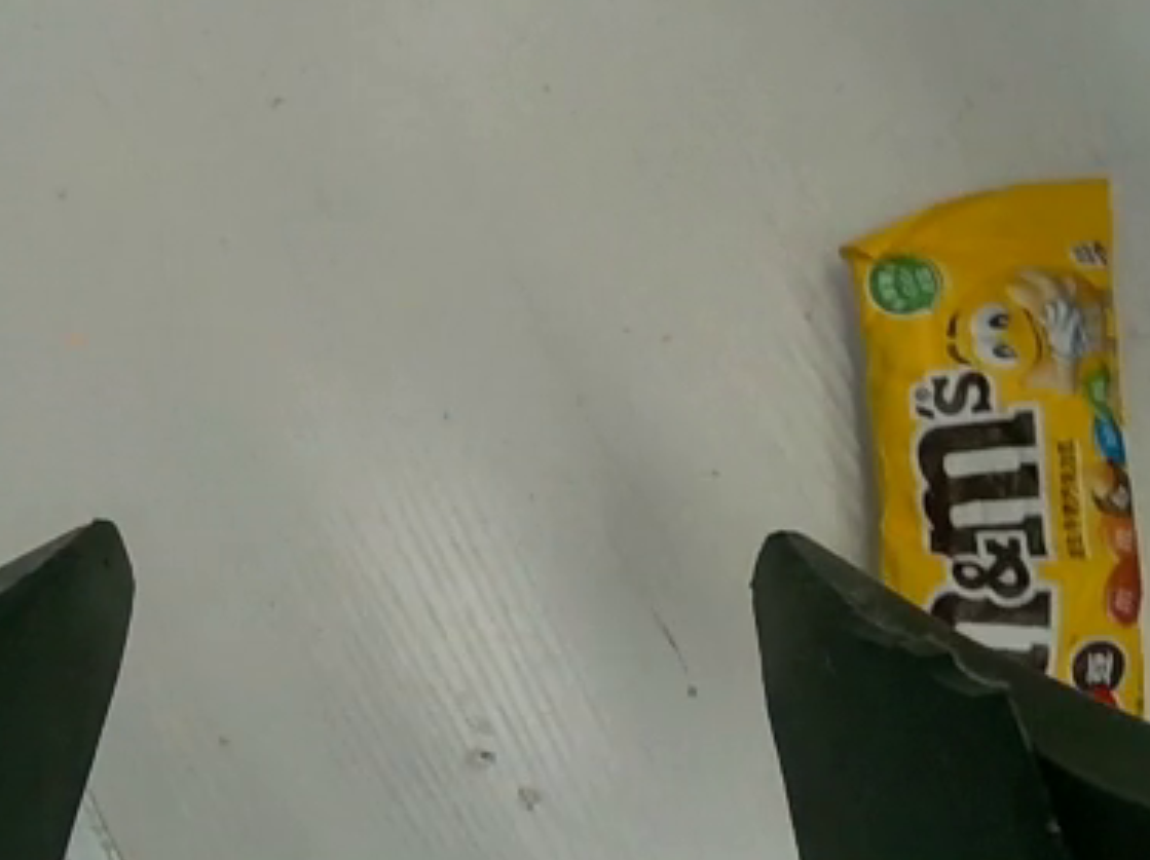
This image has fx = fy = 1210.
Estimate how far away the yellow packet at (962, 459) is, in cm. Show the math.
True span ≈ 5.1 cm
Edges: (876, 467), (1122, 446)
Apparent span = √((1122 − 876)² + (467 − 446)²) = 247 px
Depth = focal length × true span / apparent span = 1210 × 5.1 / 247 = 25.0 cm
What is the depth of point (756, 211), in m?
0.292
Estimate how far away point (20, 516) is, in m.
0.328
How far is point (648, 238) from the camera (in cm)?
29.7
